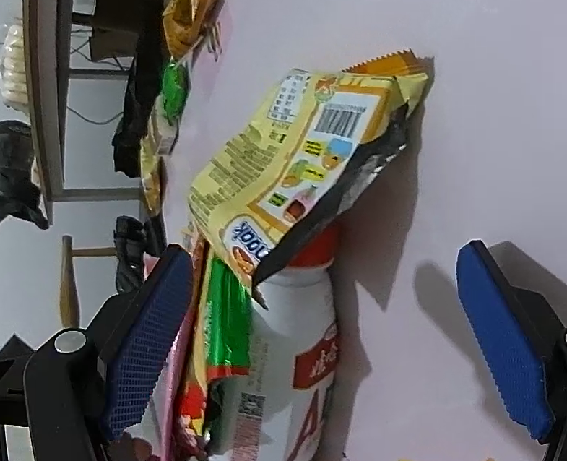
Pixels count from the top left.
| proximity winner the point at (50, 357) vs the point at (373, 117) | the point at (50, 357) |
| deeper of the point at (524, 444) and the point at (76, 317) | the point at (76, 317) |
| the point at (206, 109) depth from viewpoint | 405 millimetres |
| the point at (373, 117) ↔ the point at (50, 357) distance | 115 millimetres |
